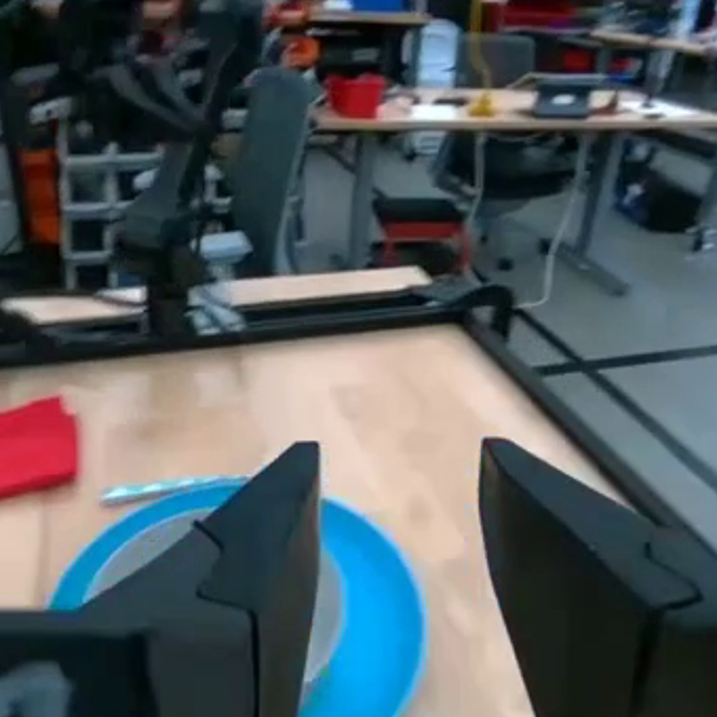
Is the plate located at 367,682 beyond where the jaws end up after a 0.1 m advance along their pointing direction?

yes

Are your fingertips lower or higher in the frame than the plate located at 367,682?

higher

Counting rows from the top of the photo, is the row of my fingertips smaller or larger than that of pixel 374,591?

smaller

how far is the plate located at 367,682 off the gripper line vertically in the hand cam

down by 0.292 m

